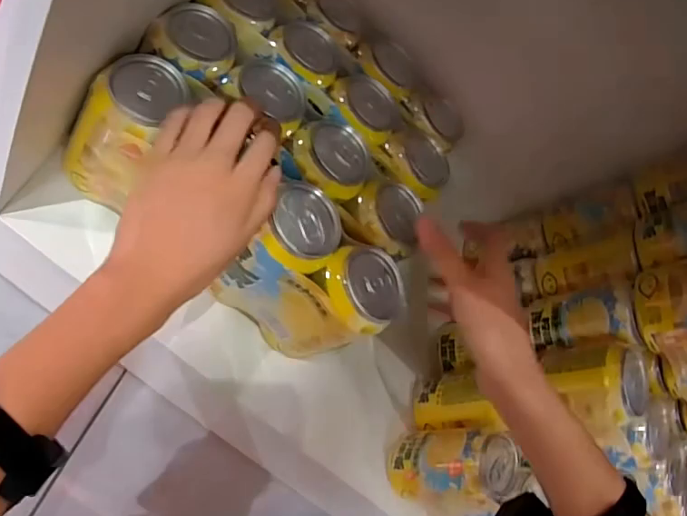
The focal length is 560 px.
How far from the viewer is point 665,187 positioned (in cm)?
46.0

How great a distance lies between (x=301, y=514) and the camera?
55.0 cm

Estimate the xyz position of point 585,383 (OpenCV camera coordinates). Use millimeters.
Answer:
(190, 84, 393)

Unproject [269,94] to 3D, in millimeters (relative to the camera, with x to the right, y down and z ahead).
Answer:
(-48, -118, 389)

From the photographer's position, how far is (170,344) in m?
0.401

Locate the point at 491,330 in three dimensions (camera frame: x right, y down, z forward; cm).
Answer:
(8.7, 3.8, 31.5)

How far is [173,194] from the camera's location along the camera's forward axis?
301 millimetres

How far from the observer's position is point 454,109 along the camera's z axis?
54.2cm

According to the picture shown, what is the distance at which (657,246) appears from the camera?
16.86 inches

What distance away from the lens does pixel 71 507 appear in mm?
411

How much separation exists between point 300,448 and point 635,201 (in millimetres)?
396

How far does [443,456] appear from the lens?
0.446 m

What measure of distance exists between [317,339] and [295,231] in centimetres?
9.0

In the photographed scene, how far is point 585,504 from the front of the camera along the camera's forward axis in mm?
284
